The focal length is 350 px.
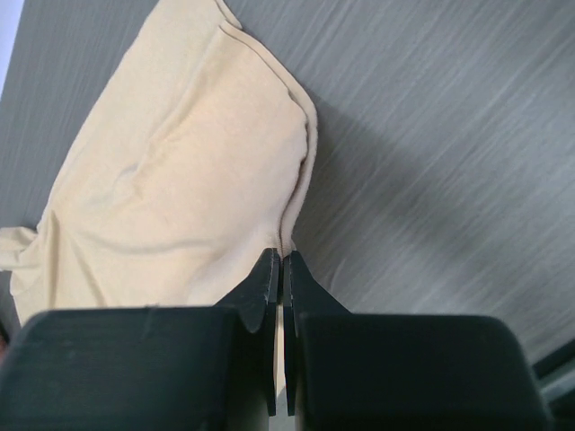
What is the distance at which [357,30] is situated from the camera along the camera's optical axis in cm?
28.0

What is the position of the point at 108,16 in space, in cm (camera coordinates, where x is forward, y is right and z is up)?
(40.6, -21.1, 23.2)

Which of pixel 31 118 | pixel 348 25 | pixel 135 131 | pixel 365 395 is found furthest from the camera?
pixel 31 118

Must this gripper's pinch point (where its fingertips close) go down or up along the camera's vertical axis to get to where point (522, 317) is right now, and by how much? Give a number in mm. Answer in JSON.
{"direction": "down", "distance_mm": 58}

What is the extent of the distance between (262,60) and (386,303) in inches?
9.52

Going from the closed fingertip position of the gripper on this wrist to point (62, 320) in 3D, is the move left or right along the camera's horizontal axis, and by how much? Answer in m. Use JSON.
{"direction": "left", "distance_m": 0.020}

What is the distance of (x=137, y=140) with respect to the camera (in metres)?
0.401

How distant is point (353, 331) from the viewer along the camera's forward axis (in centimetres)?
3.4

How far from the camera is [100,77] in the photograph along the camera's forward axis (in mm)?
427

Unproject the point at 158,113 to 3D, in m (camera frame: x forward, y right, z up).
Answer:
(0.391, -0.145, 0.113)

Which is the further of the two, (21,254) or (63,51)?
(21,254)

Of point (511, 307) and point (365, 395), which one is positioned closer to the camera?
point (365, 395)

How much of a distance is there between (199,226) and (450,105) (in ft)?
0.877

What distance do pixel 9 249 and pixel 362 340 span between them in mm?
695

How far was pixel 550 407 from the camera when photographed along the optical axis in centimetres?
25.1

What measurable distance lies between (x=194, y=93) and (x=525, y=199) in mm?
301

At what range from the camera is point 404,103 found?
0.272m

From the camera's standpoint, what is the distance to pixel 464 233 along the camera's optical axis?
26.6 centimetres

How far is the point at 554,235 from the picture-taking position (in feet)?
0.789

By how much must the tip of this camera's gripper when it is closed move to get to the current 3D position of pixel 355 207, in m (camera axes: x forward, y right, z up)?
(0.154, 0.060, 0.024)

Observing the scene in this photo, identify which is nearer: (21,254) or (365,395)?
(365,395)

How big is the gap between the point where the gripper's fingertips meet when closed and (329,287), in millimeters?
188

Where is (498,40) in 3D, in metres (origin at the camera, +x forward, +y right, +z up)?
(0.238, 0.143, 0.119)

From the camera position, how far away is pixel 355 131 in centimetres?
29.4

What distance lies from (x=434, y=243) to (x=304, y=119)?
150 mm

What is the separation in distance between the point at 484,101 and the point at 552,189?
0.249ft

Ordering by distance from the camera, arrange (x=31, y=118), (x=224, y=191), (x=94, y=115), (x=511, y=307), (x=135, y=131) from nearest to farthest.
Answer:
(x=511, y=307) < (x=224, y=191) < (x=135, y=131) < (x=94, y=115) < (x=31, y=118)
